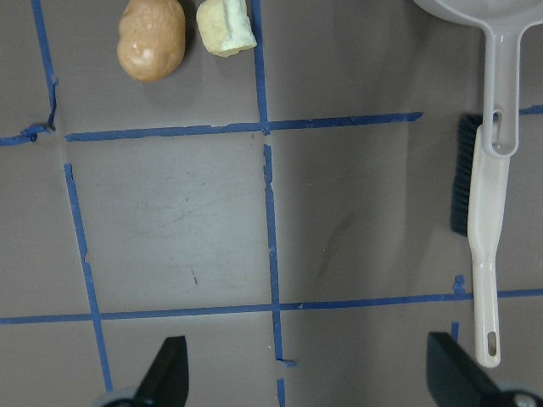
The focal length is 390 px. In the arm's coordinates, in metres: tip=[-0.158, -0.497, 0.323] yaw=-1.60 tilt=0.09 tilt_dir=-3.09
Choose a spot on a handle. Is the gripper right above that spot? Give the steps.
Handle: at (502, 55)
Spot straight below the gripper: (283, 196)
Offset right in the picture ~ 0.211 m
Offset up in the picture ~ 0.149 m
Picture right, in the arm's axes = (cos(yaw), sin(yaw)) = (cos(-1.60), sin(-1.60)) = (-0.029, -1.000)
Picture up, in the arm's axes = (-sin(yaw), cos(yaw)) = (1.000, -0.029)
Move = offset right * picture right + offset up * picture up = 0.211 * (-0.029, -1.000) + 0.149 * (1.000, -0.029) = (0.143, -0.215) m
Target = tip + move = (-0.158, -0.497) + (0.143, -0.215) = (-0.015, -0.712) m
Distance to move = sqrt(0.143**2 + (-0.215)**2) = 0.258 m
Lined up (within 0.02 m)? 0.258 >= 0.02, so no
